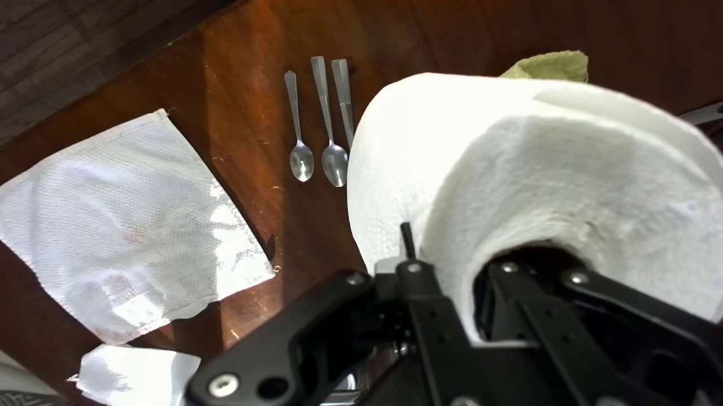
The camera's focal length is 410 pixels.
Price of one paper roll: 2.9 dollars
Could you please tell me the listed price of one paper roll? 2.9 dollars
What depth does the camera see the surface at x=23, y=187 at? 508 millimeters
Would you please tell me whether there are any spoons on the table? Yes, there are.
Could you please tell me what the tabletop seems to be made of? The tabletop seems to be made of brown, polished wood.
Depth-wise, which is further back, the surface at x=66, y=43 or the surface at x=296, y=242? the surface at x=66, y=43
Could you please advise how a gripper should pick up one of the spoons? Please grip the spoon gently across the middle of its thin handle and lift it straight up.
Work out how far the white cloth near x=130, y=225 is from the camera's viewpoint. 540 millimeters
